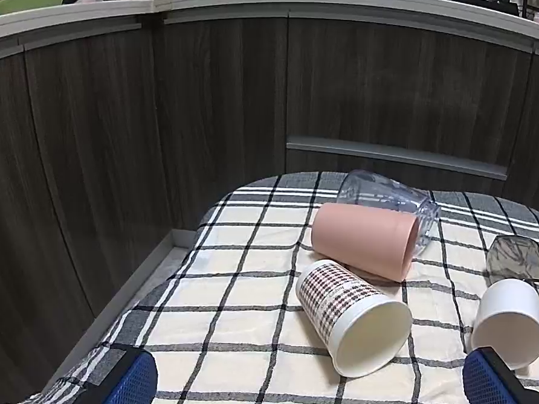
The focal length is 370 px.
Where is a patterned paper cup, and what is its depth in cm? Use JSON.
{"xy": [362, 327], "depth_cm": 26.7}
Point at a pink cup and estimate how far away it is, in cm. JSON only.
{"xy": [373, 240], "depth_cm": 36.8}
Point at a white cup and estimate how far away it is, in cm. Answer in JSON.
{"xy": [507, 324], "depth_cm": 27.3}
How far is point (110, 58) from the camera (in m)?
0.695
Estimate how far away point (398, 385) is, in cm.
28.3
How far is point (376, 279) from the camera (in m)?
0.396
